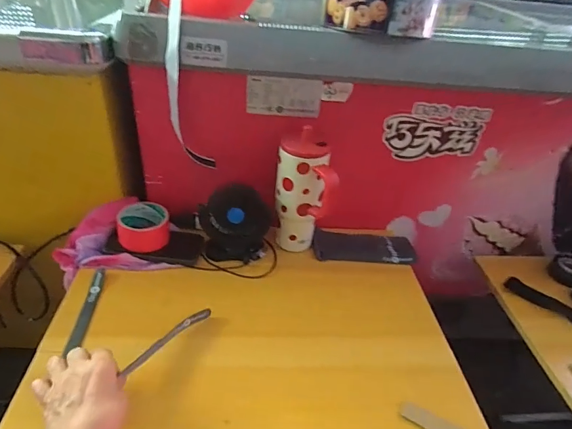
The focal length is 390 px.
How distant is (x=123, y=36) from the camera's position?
59.7 cm

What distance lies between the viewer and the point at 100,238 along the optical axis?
27.54 inches

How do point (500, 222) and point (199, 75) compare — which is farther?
point (500, 222)

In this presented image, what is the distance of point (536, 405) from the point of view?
3.383 ft

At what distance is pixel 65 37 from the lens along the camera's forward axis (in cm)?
58.8

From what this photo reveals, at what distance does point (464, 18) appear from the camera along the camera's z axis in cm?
207.1

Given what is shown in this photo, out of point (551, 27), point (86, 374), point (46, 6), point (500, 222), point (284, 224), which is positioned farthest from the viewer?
point (551, 27)

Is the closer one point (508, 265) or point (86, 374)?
point (86, 374)

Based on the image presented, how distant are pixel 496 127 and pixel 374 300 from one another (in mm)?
387

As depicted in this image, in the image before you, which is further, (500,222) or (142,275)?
(500,222)

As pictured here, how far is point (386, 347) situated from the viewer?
607 millimetres

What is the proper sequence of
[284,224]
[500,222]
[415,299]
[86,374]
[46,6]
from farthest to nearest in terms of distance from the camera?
[46,6] → [500,222] → [284,224] → [415,299] → [86,374]

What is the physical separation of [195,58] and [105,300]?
1.329 ft

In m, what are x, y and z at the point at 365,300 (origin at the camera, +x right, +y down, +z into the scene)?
(0.135, 0.146, 0.664)

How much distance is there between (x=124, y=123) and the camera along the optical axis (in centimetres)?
72.6

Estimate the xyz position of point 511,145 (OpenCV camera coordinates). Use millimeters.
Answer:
(423, -130, 728)

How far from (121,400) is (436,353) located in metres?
0.433

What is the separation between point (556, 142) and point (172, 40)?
2.295 ft

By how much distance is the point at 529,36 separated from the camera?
2.306 meters

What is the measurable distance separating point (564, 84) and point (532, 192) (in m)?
0.211

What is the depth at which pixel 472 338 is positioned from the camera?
1272 millimetres

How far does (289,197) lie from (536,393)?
91.2cm

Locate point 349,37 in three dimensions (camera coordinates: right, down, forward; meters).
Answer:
(0.106, -0.296, 0.647)
